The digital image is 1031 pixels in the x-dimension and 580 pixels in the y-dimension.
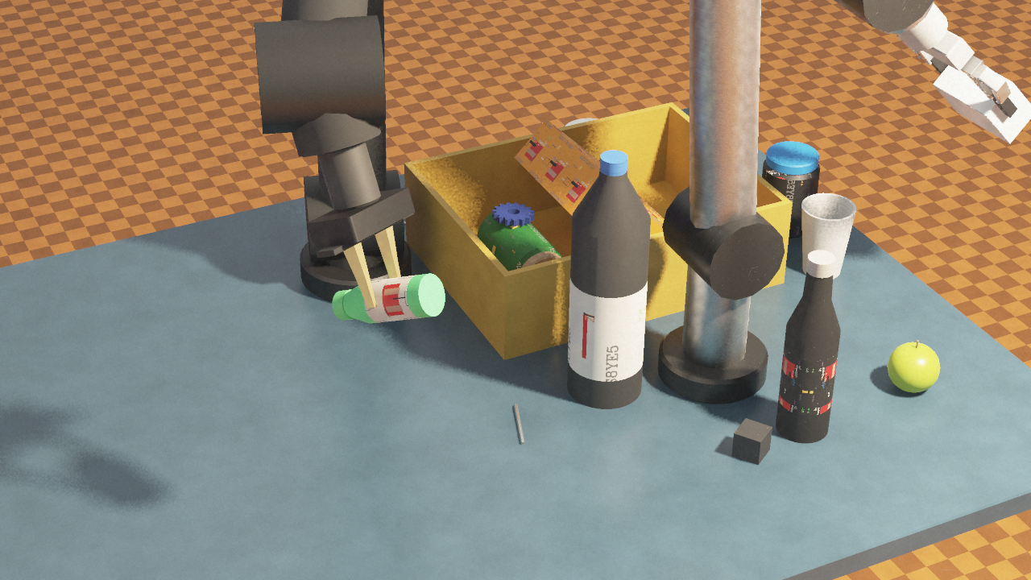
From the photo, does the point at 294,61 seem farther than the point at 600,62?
No

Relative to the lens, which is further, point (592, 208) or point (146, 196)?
point (146, 196)

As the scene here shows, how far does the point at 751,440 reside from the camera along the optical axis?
80.58 inches

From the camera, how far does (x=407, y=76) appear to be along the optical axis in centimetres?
435.2

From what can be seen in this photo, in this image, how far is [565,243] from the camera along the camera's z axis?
244.3cm

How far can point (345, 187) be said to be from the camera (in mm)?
1780

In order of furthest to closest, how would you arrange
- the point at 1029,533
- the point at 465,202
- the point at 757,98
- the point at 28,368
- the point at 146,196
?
the point at 146,196
the point at 1029,533
the point at 465,202
the point at 28,368
the point at 757,98

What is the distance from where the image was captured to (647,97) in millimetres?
4271

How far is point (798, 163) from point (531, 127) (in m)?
1.778

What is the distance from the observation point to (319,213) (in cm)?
227.2

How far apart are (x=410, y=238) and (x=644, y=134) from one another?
0.361 metres

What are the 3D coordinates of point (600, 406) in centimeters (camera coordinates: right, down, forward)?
(9.9, 13.5, 214.2)

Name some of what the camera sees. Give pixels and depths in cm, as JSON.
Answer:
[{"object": "gear", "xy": [513, 214], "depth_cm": 234.7}, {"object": "block", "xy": [751, 441], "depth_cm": 204.7}]

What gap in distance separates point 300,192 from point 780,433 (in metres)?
1.976

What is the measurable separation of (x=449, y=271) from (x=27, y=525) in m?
0.630

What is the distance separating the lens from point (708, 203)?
6.677 feet

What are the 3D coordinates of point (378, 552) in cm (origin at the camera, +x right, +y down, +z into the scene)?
(-14.4, 27.5, 193.2)

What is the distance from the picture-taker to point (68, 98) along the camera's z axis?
4.241 meters
